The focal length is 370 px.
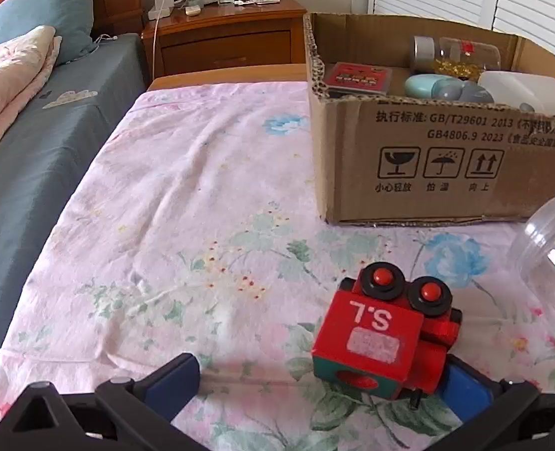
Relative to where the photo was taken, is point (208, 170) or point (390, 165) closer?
point (390, 165)

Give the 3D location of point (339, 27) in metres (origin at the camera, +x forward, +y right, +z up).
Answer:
(0.345, 0.058, 0.209)

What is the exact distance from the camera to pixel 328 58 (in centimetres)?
37.0

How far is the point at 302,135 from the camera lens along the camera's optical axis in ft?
0.94

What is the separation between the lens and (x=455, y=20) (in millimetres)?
777

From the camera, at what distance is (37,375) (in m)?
0.15

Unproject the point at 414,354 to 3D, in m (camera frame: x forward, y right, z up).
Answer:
(0.124, 0.050, -0.047)

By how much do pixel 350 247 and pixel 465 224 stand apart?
0.08 m

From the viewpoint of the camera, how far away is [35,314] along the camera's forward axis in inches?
7.08

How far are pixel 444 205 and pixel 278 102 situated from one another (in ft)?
0.63

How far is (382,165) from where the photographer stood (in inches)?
6.97

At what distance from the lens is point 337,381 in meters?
0.14

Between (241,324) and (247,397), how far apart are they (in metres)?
0.04

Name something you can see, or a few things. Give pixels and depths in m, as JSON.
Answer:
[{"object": "red toy train", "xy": [384, 334], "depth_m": 0.127}, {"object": "cardboard box", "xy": [472, 169], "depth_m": 0.176}]

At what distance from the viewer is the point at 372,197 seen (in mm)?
192

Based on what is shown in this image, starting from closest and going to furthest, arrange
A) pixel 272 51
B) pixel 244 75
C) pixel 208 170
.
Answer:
pixel 208 170
pixel 244 75
pixel 272 51

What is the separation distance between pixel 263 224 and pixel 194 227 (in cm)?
4.2

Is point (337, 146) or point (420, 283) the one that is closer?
point (420, 283)
